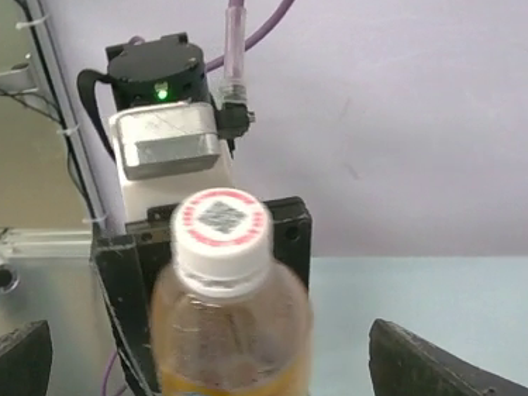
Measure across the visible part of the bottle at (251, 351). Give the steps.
Actual size ≈ 5.7 cm
Opposite edges: (152, 351), (310, 351)
Size in pixels = 310 − 152 = 158 px
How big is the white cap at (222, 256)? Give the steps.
Actual size ≈ 3.4 cm
Opposite edges: (219, 189), (224, 298)
Size in pixels = √((224 − 219)² + (298 − 189)²) = 109 px
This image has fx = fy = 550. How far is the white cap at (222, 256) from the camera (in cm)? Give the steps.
Depth = focal length × actual size ÷ size in pixels = 550 × 3.4 ÷ 109 = 17.2 cm
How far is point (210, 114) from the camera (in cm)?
24.1
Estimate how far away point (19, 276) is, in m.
0.924
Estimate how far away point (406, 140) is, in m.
0.776
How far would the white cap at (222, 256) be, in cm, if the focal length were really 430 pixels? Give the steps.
Depth = focal length × actual size ÷ size in pixels = 430 × 3.4 ÷ 109 = 13.4 cm
